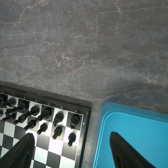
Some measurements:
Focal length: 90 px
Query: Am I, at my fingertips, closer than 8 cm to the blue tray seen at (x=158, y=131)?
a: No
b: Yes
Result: a: No
